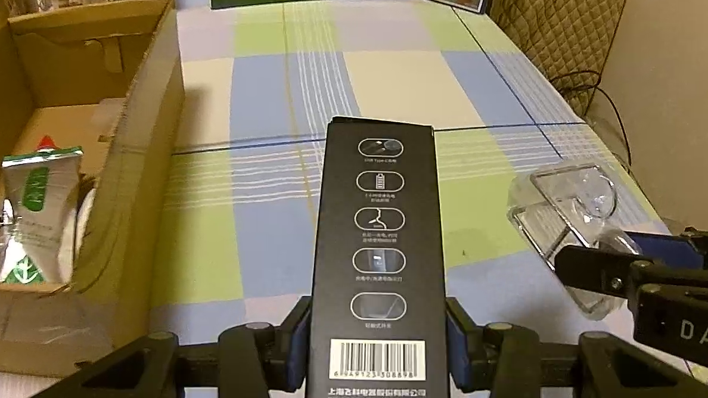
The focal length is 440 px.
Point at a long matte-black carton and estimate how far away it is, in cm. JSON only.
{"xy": [376, 249], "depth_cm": 13.5}
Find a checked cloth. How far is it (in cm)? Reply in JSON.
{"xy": [391, 83], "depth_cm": 53.9}
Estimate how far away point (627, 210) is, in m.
0.45
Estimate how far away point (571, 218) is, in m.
0.20
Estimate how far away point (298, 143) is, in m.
0.44
